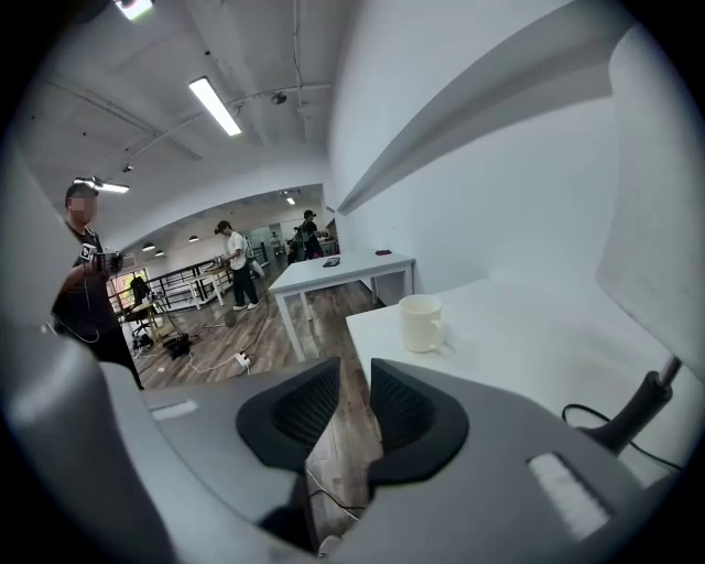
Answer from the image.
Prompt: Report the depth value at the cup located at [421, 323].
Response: The cup located at [421, 323] sits about 28.1 cm away.

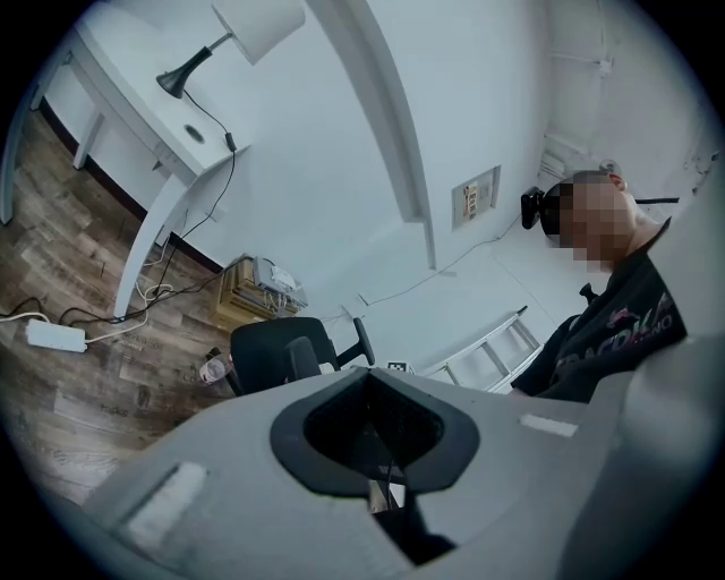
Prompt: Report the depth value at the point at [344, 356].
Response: The point at [344, 356] sits about 80.9 cm away.

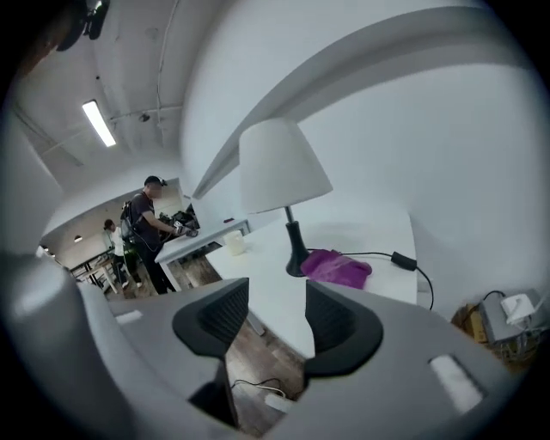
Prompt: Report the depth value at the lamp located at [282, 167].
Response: The lamp located at [282, 167] sits about 21.4 cm away.

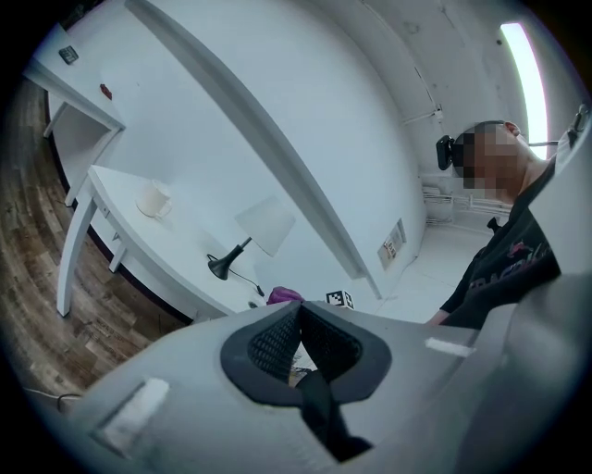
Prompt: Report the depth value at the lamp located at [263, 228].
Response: The lamp located at [263, 228] sits about 46.5 cm away.

